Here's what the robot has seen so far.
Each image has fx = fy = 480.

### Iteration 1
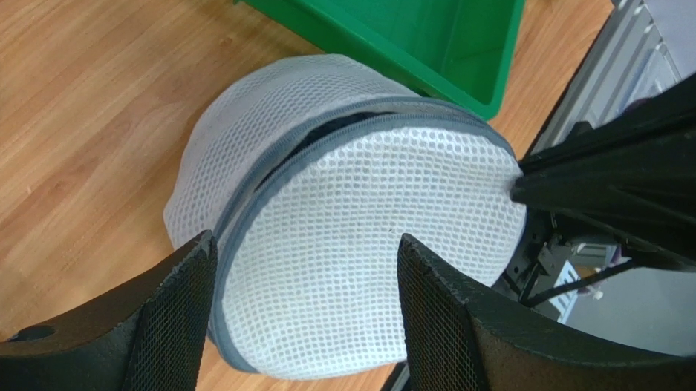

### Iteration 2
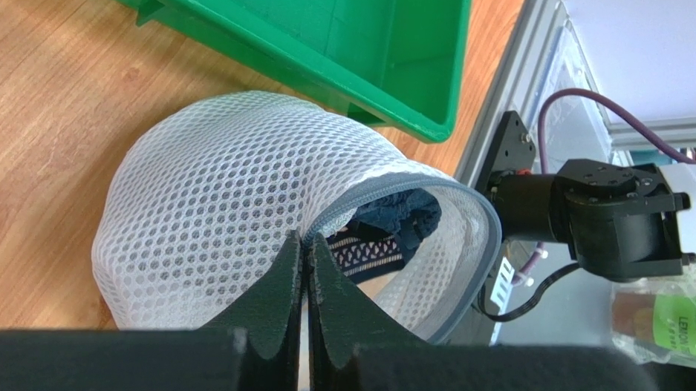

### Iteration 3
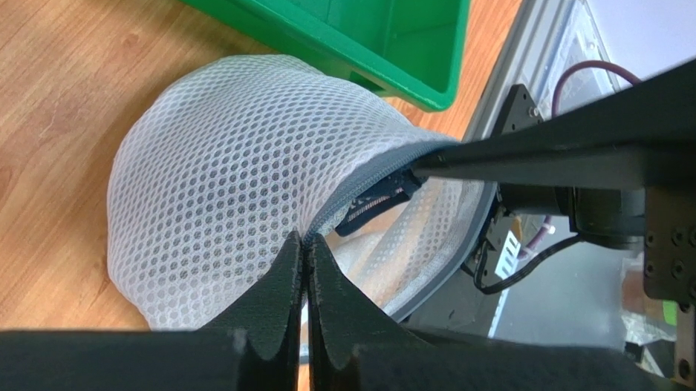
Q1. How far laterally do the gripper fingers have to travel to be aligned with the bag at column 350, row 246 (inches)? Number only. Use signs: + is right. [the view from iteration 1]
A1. +0.7

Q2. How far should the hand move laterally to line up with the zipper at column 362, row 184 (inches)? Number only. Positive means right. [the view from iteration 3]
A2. +0.7

